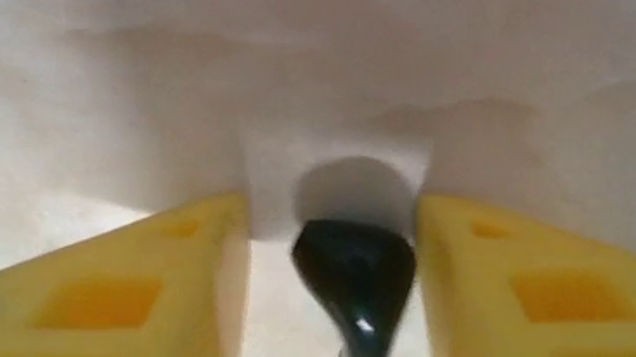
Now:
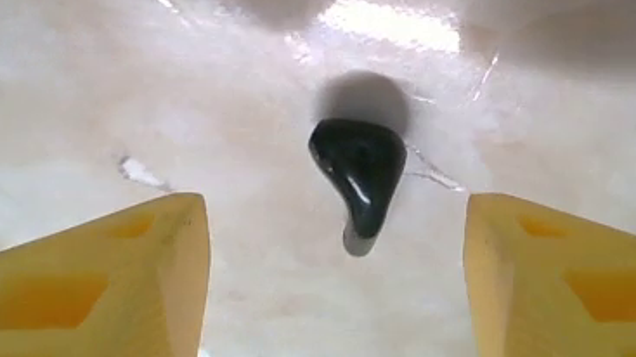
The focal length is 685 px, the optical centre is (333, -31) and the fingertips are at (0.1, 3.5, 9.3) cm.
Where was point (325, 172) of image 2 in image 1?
[311, 289]
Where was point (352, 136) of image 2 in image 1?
[346, 242]
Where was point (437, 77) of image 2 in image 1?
[457, 167]
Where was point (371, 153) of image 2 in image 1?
[371, 265]
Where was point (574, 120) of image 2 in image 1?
[634, 220]
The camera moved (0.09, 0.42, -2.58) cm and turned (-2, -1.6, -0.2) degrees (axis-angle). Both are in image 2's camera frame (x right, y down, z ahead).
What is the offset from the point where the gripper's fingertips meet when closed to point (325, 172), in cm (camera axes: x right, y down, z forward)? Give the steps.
Same point in image 1: (311, 289)
Lens distortion: small
Without the rotation = (311, 289) rotated by (2, 1.6, 0.2) degrees = (329, 260)
Shift in y = 260 - 172 = 88 px
Pixels from centre = 260 - (-31) = 291 px
Depth = (focal length * move down - pixels from centre * move ahead) / shift = (685 * 0.42 - 291 * (-2.58)) / 88 = (287.7 - (-750.78)) / 88 = 1038.48 / 88 = 11.8 cm
Right of the camera = (x - centre x) * depth / focal length = (325 - 333) * 11.8 / 685 = -0.1 cm
Down from the camera = (y - centre y) * depth / focal length = (172 - (-31)) * 11.8 / 685 = 3.5 cm
From the fingertips = (right, down, depth) - fingertips = (-0.1, 3.5, 11.8) - (0.1, 3.5, 9.3) = (-0.2, 0.0, 2.5) cm
Between the fingers? no
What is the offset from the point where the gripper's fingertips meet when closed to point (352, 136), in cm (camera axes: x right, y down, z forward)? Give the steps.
Same point in image 1: (346, 242)
Lens distortion: small
Without the rotation = (346, 242) rotated by (2, 1.6, 0.2) degrees = (364, 215)
Shift in y = 215 - 136 = 79 px
Pixels from centre = 215 - (-31) = 246 px
Depth = (focal length * move down - pixels from centre * move ahead) / shift = (685 * 0.42 - 246 * (-2.58)) / 79 = (287.7 - (-634.68)) / 79 = 922.38 / 79 = 11.7 cm
Right of the camera = (x - centre x) * depth / focal length = (352 - 333) * 11.7 / 685 = 0.3 cm
Down from the camera = (y - centre y) * depth / focal length = (136 - (-31)) * 11.7 / 685 = 2.9 cm
From the fingertips = (right, down, depth) - fingertips = (0.3, 2.9, 11.7) - (0.1, 3.5, 9.3) = (0.2, -0.6, 2.4) cm
Between the fingers? no
